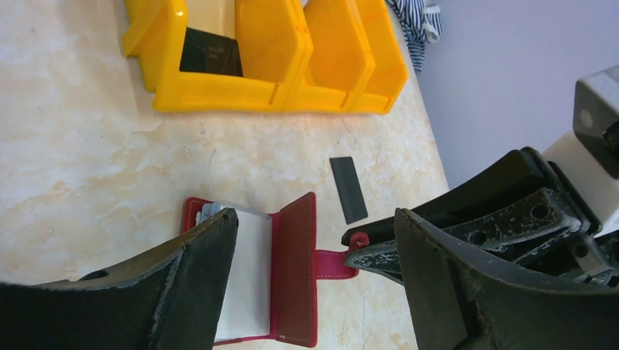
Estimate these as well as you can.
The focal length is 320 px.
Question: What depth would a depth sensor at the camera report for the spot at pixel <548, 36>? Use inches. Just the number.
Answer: 25.4

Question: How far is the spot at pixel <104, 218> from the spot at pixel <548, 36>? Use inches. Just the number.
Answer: 32.5

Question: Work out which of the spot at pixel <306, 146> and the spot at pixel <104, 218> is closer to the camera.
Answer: spot at pixel <104, 218>

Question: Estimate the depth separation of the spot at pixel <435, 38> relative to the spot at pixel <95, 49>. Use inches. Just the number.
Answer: 20.8

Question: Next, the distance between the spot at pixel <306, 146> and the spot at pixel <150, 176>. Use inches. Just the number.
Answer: 7.1

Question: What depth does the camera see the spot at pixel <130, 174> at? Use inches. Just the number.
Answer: 8.4

